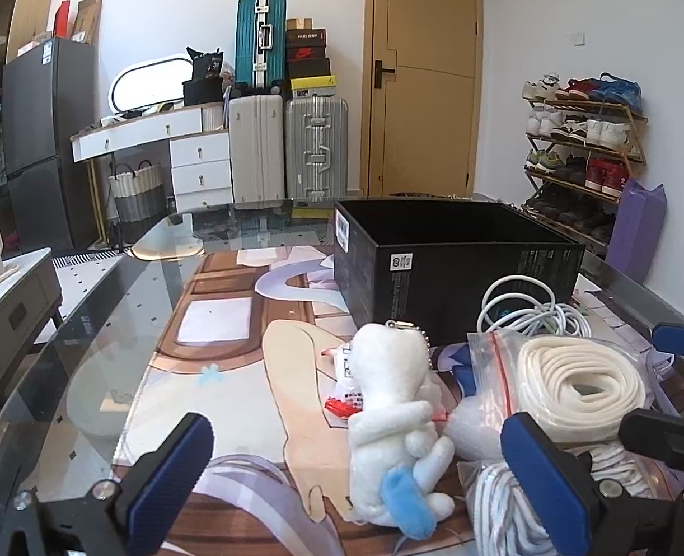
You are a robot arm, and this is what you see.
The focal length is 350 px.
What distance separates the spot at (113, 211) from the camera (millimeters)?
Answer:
approx. 1882 millimeters
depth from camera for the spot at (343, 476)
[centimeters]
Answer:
approx. 13.5 centimeters
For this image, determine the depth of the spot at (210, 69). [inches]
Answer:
approx. 61.2 inches
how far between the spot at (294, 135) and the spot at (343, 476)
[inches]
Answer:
approx. 73.7 inches
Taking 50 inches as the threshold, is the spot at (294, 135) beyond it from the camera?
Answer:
yes
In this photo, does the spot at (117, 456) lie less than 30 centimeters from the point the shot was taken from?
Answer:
yes
